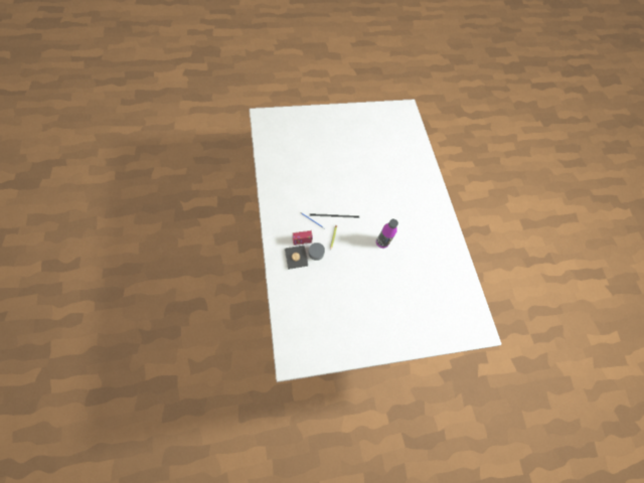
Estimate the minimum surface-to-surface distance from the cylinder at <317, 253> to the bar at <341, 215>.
4.5 inches
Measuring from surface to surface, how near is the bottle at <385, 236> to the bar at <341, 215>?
3.7 inches
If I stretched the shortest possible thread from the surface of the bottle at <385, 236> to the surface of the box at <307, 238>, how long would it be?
8.7 inches
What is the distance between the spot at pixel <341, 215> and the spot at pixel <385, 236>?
7.6 inches
